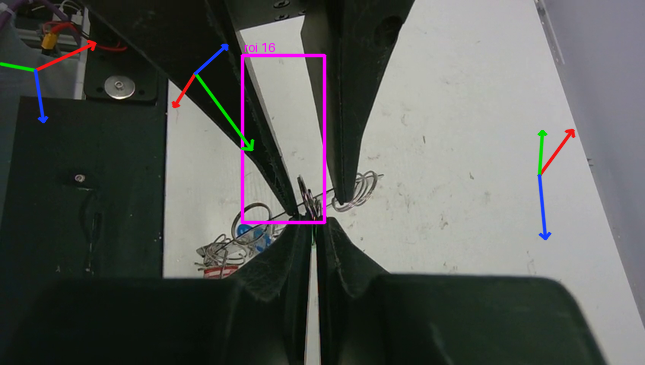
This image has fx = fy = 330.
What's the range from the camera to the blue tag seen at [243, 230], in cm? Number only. 36.1
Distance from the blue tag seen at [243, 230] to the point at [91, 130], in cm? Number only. 18.7
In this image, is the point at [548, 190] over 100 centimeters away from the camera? no
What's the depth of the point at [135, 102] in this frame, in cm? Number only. 36.1
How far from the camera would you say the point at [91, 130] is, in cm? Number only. 33.7
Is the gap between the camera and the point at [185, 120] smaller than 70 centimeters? yes
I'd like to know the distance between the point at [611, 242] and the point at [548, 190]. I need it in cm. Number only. 15.2
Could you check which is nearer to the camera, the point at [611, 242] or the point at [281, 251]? point at [281, 251]
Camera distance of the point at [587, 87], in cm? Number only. 64.4
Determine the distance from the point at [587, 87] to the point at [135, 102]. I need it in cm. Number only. 79.1
